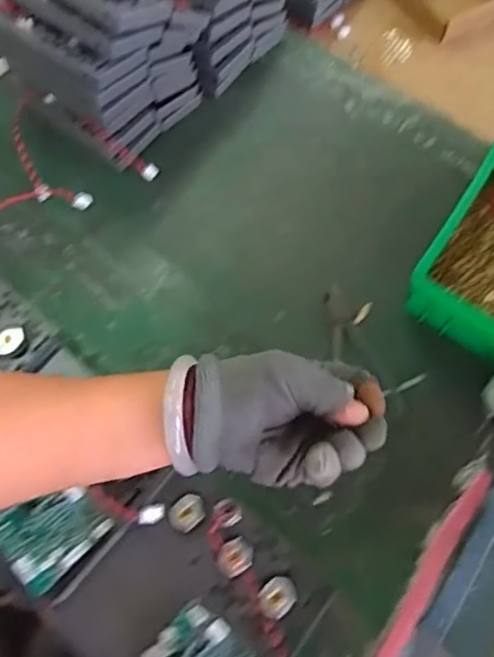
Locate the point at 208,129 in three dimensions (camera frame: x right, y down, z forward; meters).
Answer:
(-0.045, -0.232, 0.672)

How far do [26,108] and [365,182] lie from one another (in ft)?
1.268

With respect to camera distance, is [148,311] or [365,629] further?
[148,311]

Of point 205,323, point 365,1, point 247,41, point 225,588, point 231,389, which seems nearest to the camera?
point 231,389

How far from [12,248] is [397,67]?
55.6cm

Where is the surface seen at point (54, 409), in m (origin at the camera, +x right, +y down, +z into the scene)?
(-0.109, 0.044, 0.359)

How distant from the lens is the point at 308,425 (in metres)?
0.370

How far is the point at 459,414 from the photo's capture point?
0.559 meters

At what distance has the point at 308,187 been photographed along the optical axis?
0.647 m

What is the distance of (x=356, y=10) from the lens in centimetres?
79.9

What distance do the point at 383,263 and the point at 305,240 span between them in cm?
8.7

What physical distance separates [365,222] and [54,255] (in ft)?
1.089

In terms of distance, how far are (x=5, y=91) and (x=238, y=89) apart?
0.269 metres

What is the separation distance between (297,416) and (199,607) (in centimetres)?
18.9

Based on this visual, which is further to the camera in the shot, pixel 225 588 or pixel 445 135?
pixel 445 135

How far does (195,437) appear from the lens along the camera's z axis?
361 mm

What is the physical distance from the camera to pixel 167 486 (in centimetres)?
51.3

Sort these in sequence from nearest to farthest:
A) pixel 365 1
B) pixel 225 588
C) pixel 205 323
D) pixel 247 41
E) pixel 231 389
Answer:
pixel 231 389
pixel 225 588
pixel 205 323
pixel 247 41
pixel 365 1

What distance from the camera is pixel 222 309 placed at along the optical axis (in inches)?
23.68

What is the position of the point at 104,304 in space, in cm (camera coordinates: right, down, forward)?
(-13.8, -2.6, 59.7)

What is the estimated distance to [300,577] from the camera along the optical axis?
50.3cm

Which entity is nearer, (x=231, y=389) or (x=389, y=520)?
(x=231, y=389)

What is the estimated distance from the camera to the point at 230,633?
18.47 inches
